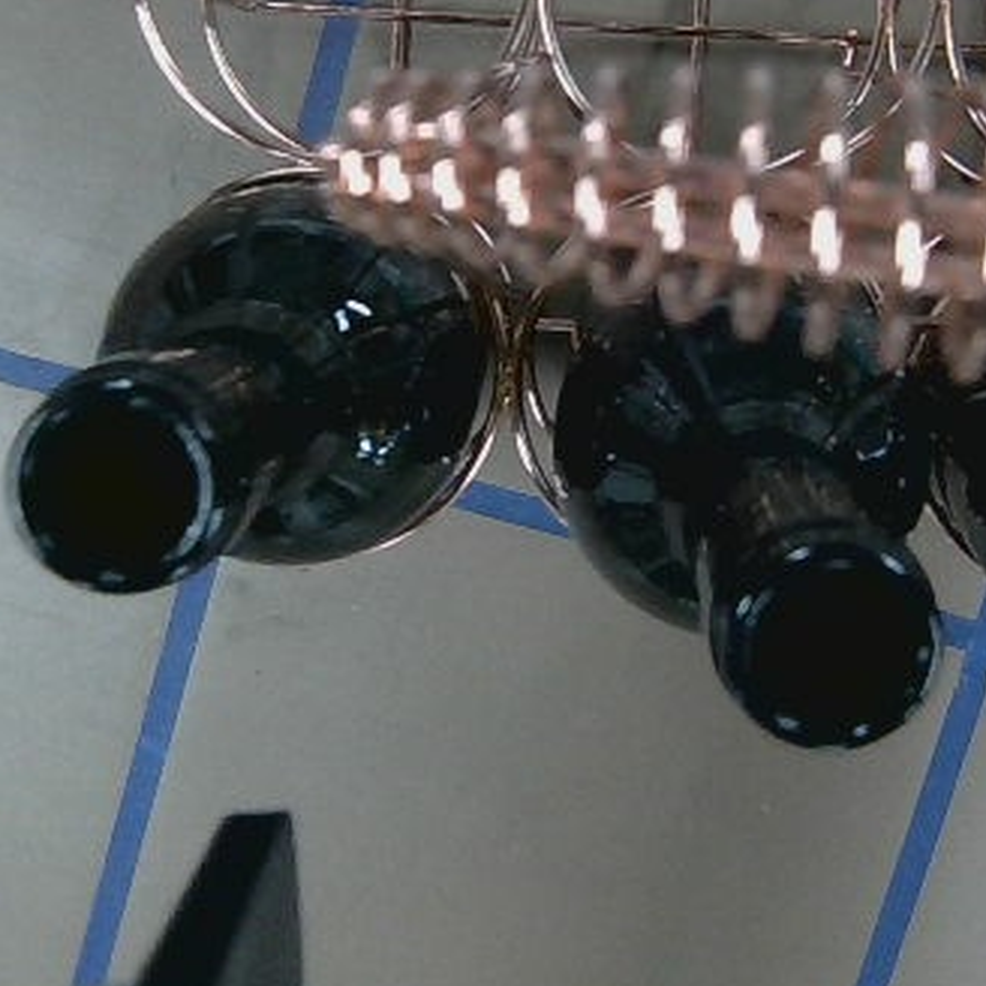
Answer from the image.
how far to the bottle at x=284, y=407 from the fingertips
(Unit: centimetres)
8.3
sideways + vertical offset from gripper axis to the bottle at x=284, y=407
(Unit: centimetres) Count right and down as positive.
-5.4, -4.5
